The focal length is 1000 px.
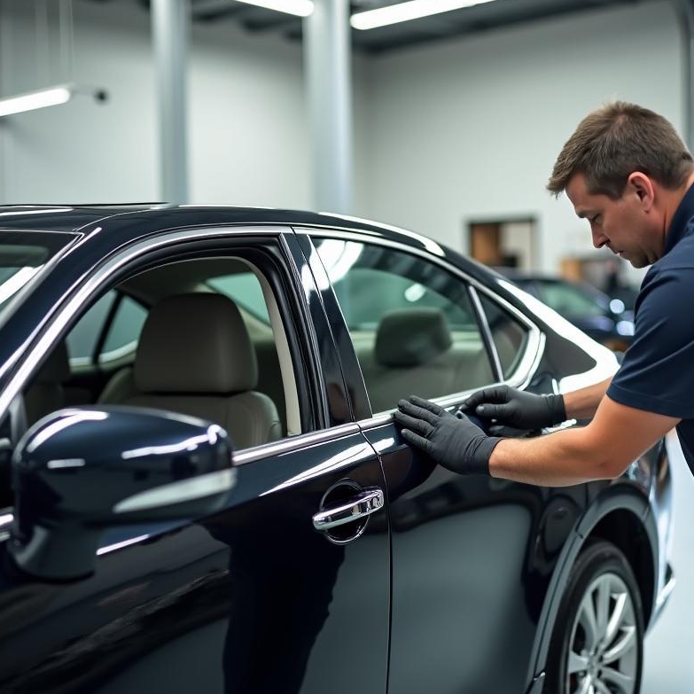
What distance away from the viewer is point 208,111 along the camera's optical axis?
15.9 m

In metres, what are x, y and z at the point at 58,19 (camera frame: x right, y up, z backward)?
(-3.97, 4.51, -14.08)

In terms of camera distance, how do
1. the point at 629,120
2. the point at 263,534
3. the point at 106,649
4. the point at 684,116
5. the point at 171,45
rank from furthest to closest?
1. the point at 684,116
2. the point at 171,45
3. the point at 629,120
4. the point at 263,534
5. the point at 106,649

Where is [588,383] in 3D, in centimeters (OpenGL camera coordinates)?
(59, -9, -246)

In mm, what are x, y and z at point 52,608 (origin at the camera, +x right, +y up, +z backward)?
(-351, -312, -1191)

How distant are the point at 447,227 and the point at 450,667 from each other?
628 inches

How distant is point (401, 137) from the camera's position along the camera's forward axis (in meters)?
18.2

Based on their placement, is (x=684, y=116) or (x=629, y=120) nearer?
(x=629, y=120)

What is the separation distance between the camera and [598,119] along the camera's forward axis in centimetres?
182

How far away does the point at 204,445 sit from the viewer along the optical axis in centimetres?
113

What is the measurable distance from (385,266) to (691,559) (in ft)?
9.81

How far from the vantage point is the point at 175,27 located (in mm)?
10378

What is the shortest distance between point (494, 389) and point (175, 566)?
1.01 metres

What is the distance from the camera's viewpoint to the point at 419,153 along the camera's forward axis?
17857 millimetres

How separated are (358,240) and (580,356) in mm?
781

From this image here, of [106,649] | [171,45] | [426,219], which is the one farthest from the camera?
[426,219]

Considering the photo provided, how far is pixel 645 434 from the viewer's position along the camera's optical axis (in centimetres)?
167

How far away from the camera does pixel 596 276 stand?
15.7 m

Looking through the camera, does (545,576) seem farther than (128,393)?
No

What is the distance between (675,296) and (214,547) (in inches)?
32.1

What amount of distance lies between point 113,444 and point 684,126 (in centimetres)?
1469

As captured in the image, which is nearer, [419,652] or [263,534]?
[263,534]

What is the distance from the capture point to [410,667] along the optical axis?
5.82 ft
